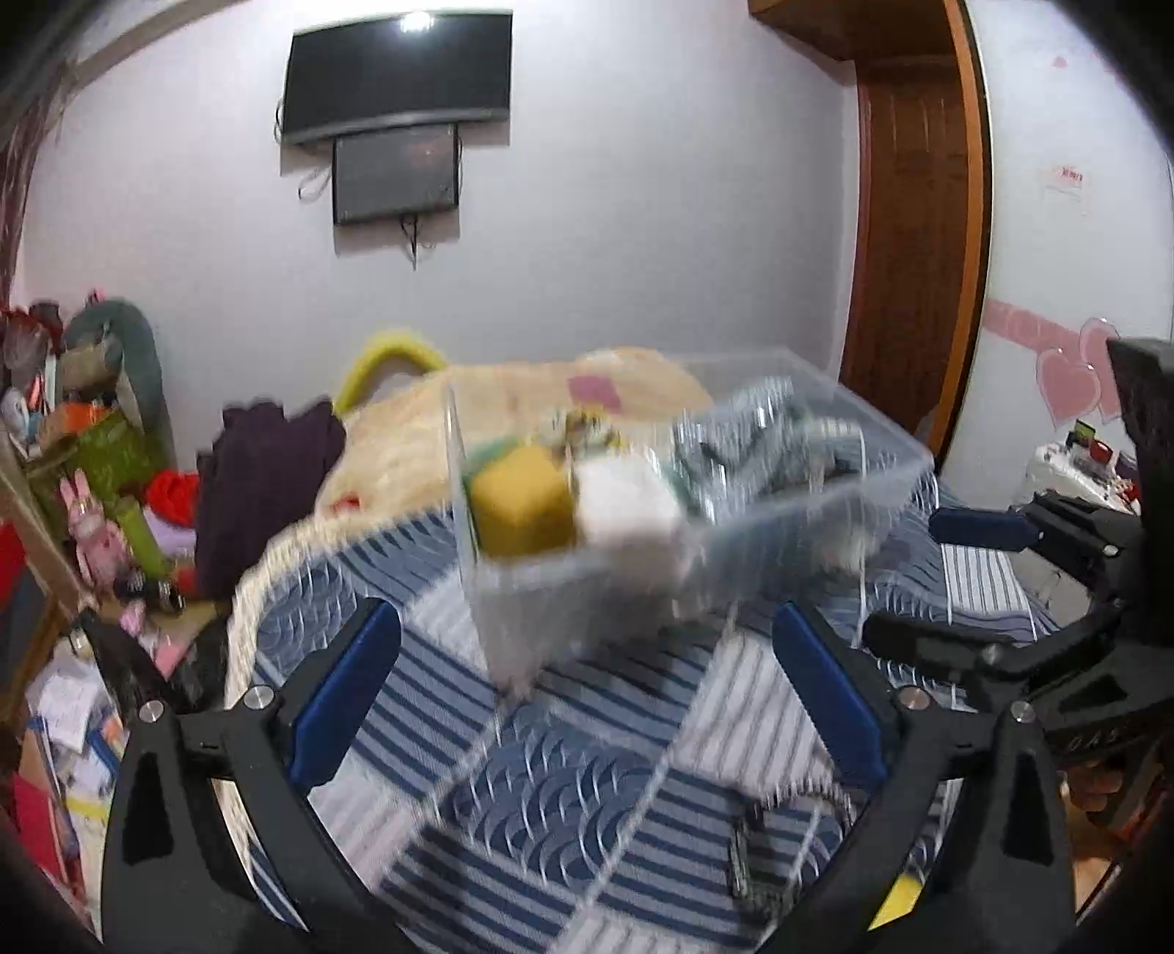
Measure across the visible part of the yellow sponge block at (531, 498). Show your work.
Real span ≈ 3.8 cm
Endpoints: (472, 512), (570, 490)
Span in the image = √((570 - 472)² + (512 - 490)²) = 100 px
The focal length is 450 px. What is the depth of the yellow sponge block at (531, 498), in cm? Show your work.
Distance from the camera = focal length × real span / span in the image = 450 × 3.8 / 100 = 17.1 cm
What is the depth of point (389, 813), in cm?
13.1
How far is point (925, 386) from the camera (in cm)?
159.9
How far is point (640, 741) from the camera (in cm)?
16.8
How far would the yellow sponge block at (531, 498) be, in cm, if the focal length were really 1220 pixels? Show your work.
Distance from the camera = focal length × real span / span in the image = 1220 × 3.8 / 100 = 46.4 cm
